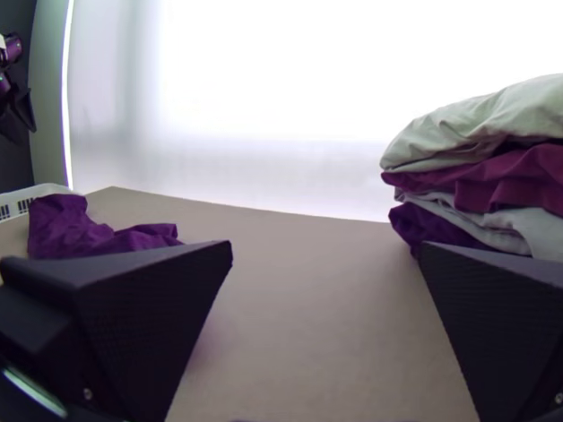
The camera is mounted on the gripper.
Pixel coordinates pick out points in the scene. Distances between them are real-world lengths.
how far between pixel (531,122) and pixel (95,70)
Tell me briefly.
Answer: Straight line: 48.1 inches.
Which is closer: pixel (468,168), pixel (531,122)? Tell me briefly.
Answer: pixel (531,122)
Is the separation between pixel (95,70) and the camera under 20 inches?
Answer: no
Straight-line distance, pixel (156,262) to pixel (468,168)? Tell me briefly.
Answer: Approximately 11.4 inches.
